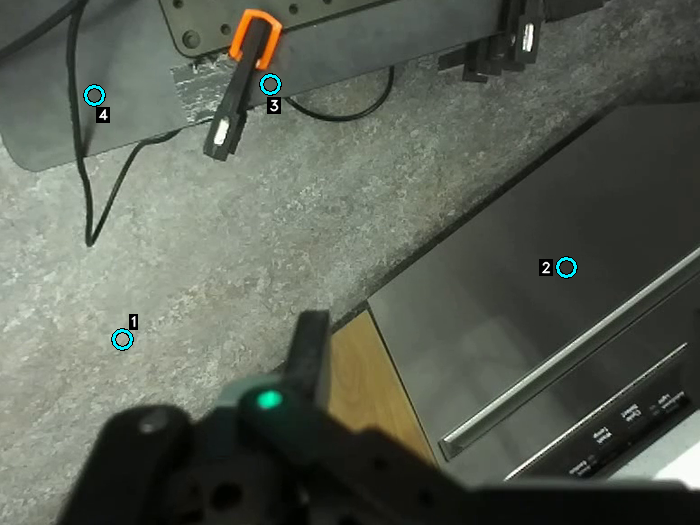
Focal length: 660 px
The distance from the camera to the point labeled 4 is 48.6 cm.
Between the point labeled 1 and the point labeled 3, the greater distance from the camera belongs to the point labeled 1.
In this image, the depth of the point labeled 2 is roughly 77.5 cm.
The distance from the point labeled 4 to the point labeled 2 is 54.2 cm.
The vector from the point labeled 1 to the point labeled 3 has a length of 91.0 cm.
